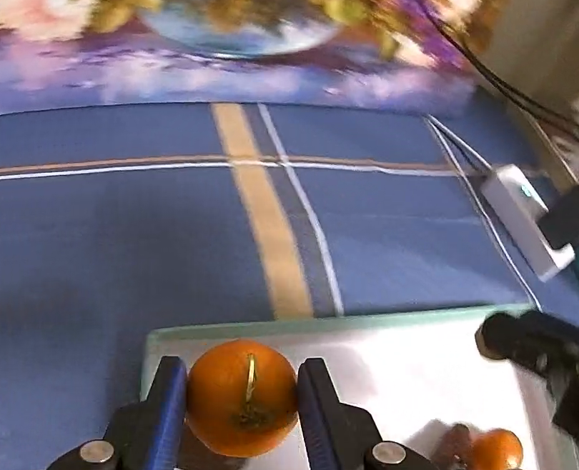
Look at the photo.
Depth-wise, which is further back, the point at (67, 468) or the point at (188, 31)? I think the point at (188, 31).
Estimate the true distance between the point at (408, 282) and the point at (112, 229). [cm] It comes to 21.1 cm.
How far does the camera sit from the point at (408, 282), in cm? About 31.6 cm from the camera.
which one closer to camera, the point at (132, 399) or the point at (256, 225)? The point at (132, 399), by the look of it.
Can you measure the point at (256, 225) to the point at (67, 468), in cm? Around 24.1 cm, point to point.
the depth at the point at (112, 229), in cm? Looks like 26.3 cm.
